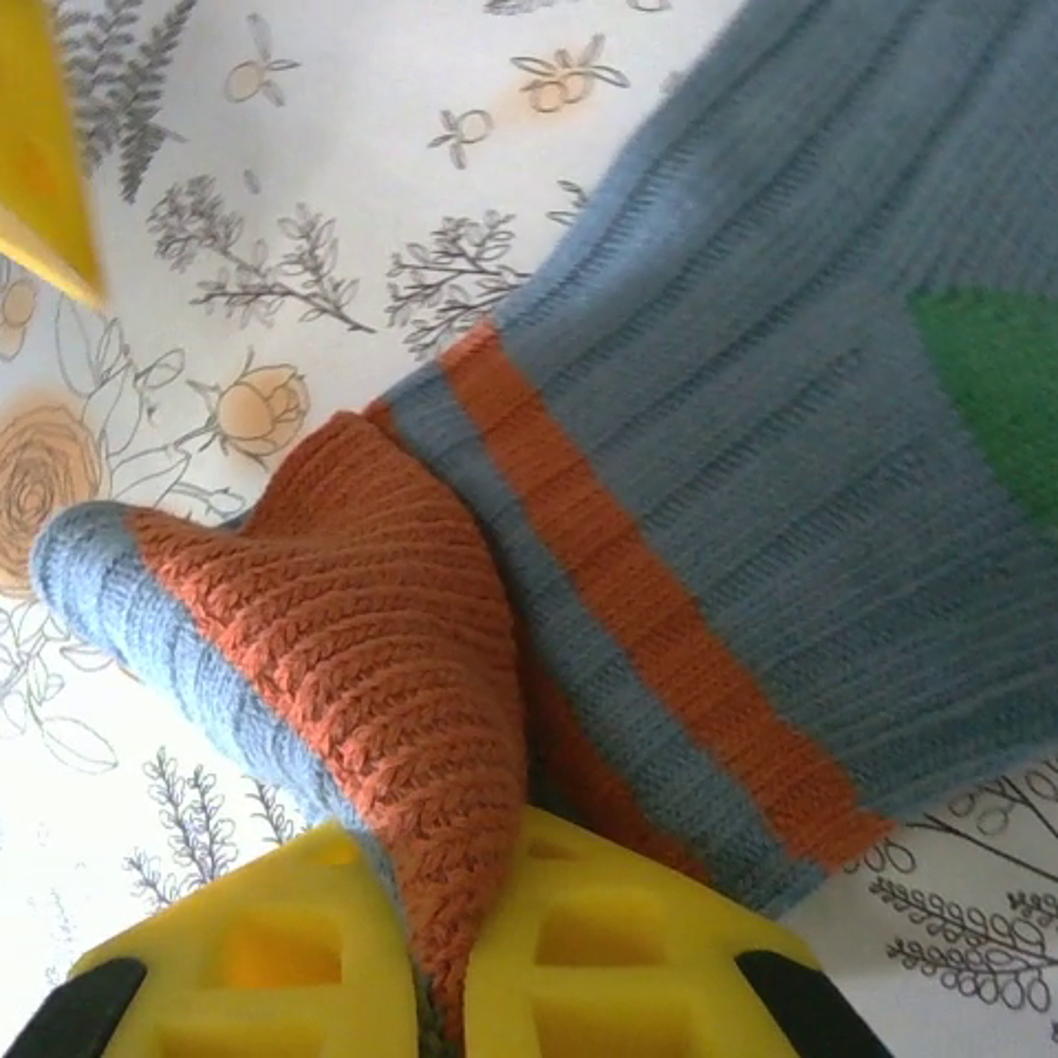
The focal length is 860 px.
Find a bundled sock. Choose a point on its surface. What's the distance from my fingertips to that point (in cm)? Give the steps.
Where the fingertips would meet: pixel (438, 856), depth ≈ 9.3 cm
Bundled sock: pixel (741, 534), depth ≈ 10.0 cm
Forward = object depth - fingertip depth = 10.0 - 9.3 = 0.7 cm
Right of the fingertips ≈ 3.5 cm
Down from the fingertips ≈ -3.5 cm
Straight-line distance = sqrt(forward^2 + right^2 + down^2) = sqrt(0.7^2 + 3.5^2 + (-3.5)^2) = 5.0 cm
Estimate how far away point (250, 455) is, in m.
0.148
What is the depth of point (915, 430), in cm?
9.4
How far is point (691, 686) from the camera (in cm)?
9.9
